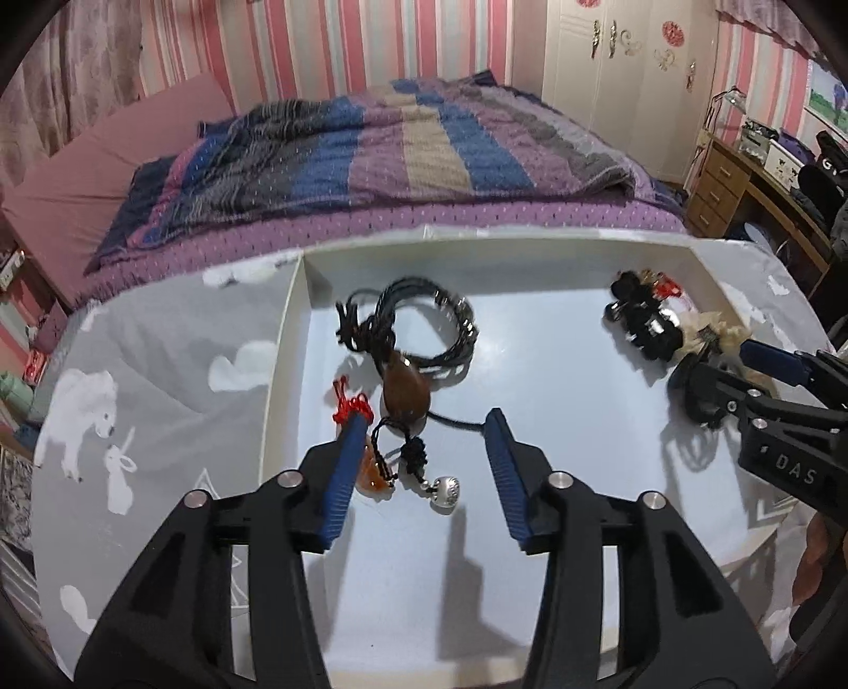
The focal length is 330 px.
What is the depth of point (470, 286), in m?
0.225
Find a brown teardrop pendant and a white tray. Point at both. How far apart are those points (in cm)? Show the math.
Brown teardrop pendant: at (404, 386), depth: about 16.8 cm
White tray: at (419, 597), depth: about 11.6 cm
Offset in the image plane: about 9.4 cm
Depth offset = 16.8 - 11.6 = 5.2 cm
Distance = sqrt(offset in the image plane^2 + depth offset^2) = sqrt(9.4^2 + 5.2^2) = 10.7 cm
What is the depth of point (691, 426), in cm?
15.7
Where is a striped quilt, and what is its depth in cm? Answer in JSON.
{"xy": [422, 140], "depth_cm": 97.5}
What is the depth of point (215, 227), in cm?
78.7
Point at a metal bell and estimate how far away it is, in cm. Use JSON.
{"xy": [445, 486], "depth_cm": 14.8}
